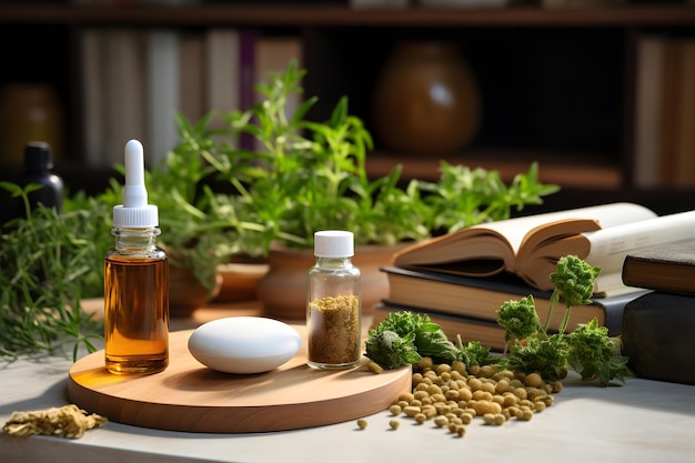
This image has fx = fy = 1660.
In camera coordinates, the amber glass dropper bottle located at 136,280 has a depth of 80.7 centimetres.
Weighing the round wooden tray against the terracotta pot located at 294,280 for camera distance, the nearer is the round wooden tray.
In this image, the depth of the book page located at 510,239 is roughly 89.8 centimetres.
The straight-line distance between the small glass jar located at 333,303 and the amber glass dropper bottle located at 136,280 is 9.8 centimetres.
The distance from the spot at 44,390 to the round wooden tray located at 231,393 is 10.9 centimetres.
